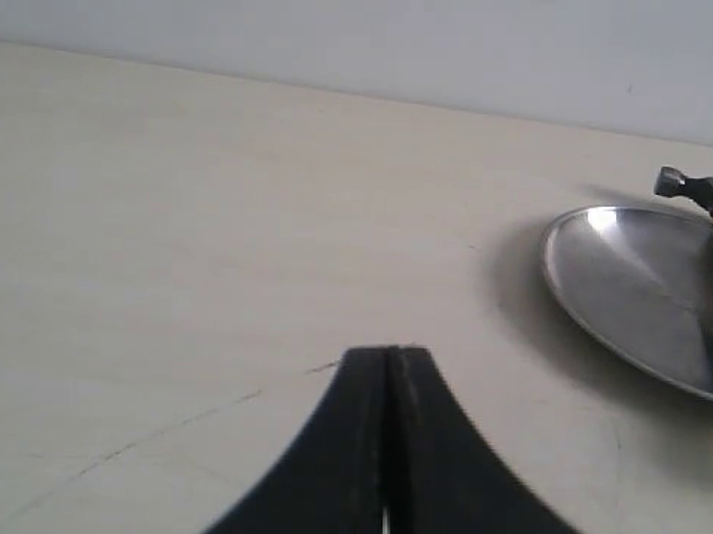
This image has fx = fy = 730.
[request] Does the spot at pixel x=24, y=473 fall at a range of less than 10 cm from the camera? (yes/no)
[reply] no
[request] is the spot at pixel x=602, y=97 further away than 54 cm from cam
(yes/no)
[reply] yes
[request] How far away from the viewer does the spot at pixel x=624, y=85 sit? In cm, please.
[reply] It's about 67.5 cm away.
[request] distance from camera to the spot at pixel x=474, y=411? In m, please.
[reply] Estimated at 0.380 m.
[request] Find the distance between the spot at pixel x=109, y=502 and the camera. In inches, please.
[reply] The depth is 12.4 in.
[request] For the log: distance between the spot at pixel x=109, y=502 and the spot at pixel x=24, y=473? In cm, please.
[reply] My estimate is 3.9 cm.
